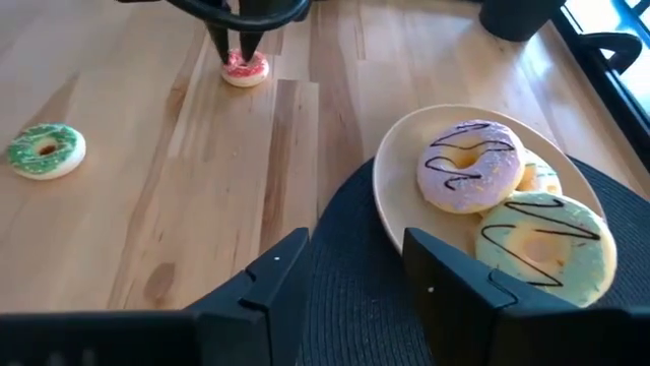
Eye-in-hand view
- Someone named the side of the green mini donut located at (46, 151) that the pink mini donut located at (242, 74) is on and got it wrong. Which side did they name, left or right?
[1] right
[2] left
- 2
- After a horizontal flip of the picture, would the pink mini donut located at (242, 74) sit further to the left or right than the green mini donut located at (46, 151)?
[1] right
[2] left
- 2
